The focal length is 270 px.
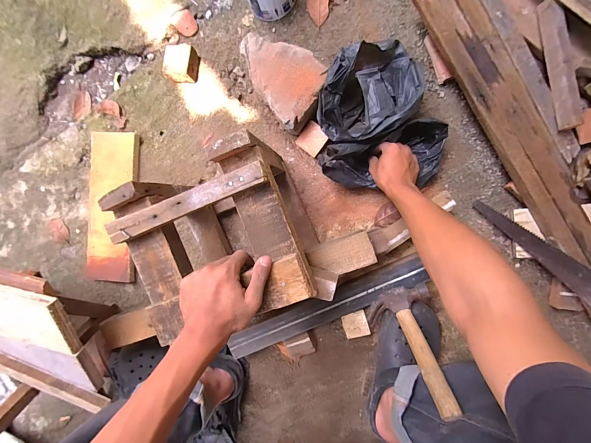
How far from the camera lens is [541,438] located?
182 mm

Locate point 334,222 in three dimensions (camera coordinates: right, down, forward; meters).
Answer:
(0.087, 0.003, 0.604)

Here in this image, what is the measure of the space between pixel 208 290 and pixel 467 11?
2.187 feet

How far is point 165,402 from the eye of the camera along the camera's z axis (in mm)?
266

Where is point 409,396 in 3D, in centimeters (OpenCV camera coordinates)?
(18.3, 28.0, 44.0)

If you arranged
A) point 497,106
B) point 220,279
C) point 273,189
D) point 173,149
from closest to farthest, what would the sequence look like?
point 220,279 → point 273,189 → point 497,106 → point 173,149

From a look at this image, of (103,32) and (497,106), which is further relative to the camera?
(103,32)

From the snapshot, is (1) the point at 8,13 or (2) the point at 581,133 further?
(1) the point at 8,13

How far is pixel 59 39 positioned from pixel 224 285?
84.9 cm

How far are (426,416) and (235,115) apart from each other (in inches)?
26.59

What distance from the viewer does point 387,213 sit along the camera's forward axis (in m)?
0.588

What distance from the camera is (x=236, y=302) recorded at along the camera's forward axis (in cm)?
33.3

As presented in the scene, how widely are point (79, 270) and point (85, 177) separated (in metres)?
0.234

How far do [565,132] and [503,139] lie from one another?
119mm

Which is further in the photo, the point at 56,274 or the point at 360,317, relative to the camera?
the point at 56,274

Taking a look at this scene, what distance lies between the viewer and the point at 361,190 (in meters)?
0.607

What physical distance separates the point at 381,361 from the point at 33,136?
1.007 meters

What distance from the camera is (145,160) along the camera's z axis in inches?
26.06

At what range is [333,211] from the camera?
603 millimetres

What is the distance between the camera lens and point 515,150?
0.503 meters

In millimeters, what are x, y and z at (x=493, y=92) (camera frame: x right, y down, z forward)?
(364, -238, 504)

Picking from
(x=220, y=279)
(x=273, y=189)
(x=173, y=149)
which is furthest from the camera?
(x=173, y=149)

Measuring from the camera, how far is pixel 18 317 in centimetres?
43.4
